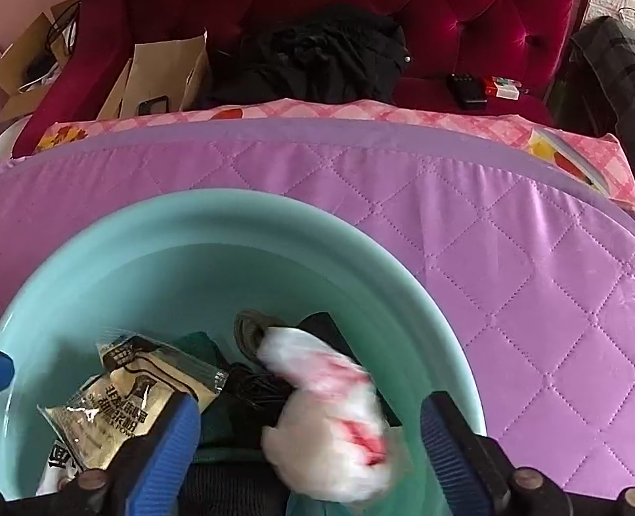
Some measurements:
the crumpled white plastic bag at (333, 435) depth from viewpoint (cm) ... 14
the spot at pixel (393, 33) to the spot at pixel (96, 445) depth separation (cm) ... 59
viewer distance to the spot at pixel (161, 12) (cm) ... 82
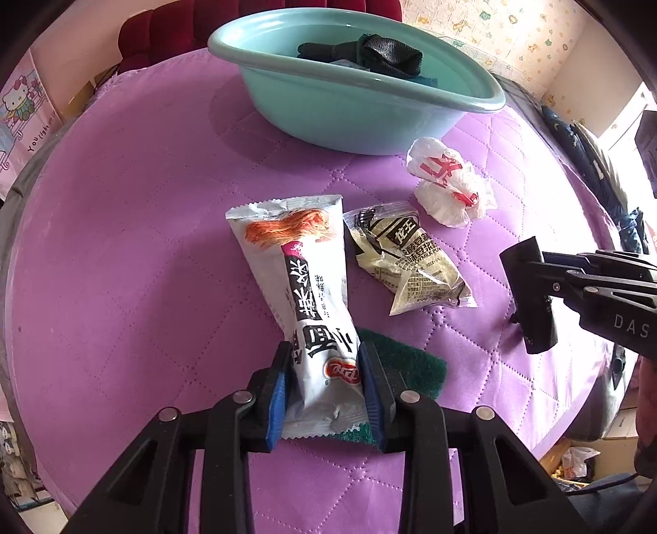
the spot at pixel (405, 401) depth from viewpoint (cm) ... 7
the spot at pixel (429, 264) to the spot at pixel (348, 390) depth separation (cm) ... 5
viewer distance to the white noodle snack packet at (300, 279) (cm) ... 11
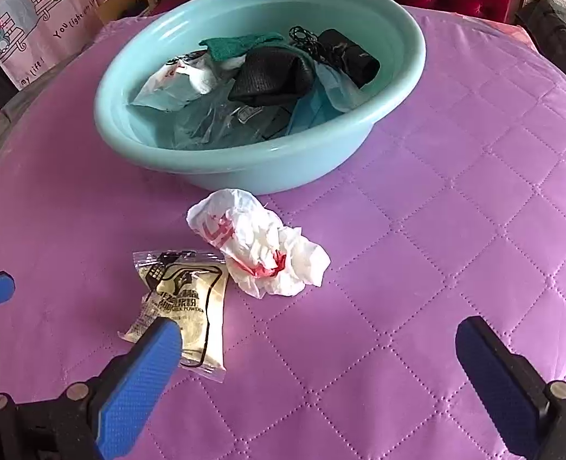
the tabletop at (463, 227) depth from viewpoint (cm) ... 22
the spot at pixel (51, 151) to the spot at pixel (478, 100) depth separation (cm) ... 7
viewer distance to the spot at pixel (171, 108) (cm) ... 26
